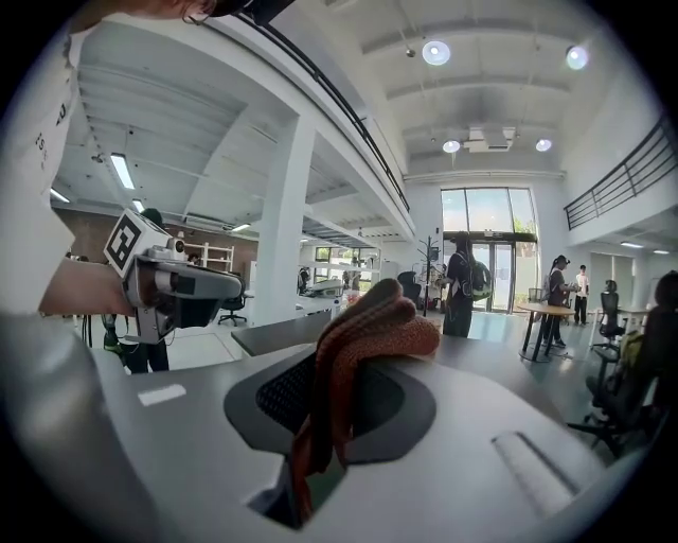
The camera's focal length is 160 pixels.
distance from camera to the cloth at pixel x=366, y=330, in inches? 3.3 inches, roughly.
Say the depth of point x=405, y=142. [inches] It's roughly 184.0 inches from the lens.
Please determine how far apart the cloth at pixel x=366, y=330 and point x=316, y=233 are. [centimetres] approx 216.6 centimetres
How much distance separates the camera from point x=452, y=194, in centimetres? It's about 502.6 centimetres away.
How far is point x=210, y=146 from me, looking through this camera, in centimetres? Maybe 159.3 centimetres.
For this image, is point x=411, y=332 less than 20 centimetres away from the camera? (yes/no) Yes.
